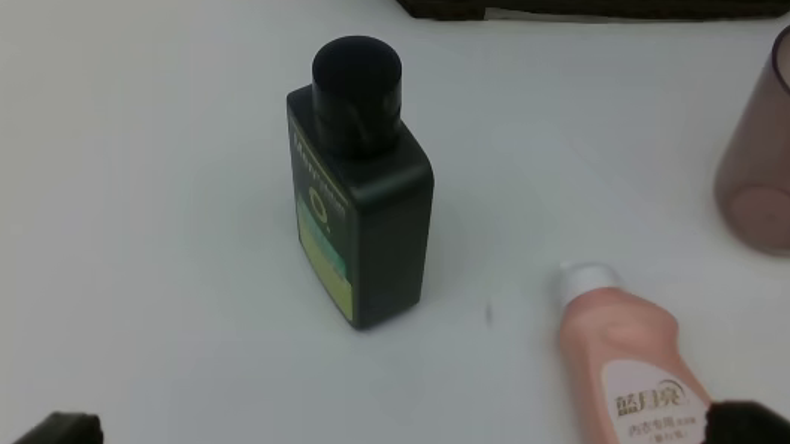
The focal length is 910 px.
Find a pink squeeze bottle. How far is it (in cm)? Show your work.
Location: (642, 404)
Endpoints: (578, 408), (693, 376)
Apparent span = sqrt((693 - 578)^2 + (408 - 376)^2) = 119 px
Real span: about 4.9 cm
Distance = focal length * real span / apparent span = 910 * 4.9 / 119 = 37.5 cm
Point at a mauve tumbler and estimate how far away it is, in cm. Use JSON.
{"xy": [781, 174], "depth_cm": 40.4}
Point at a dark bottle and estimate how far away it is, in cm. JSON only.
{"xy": [363, 181], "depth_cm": 34.1}
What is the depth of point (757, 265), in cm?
44.9
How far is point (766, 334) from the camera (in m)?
0.43
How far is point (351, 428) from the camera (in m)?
0.40
